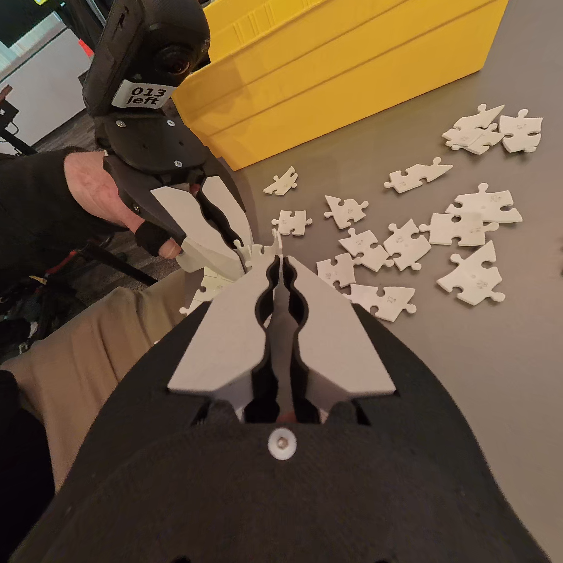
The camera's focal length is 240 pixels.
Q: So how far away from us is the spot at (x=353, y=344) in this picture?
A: Looks like 7.7 cm.
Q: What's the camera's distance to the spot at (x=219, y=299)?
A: That's 9.6 cm.
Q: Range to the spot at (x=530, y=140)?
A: 16.8 cm, roughly.
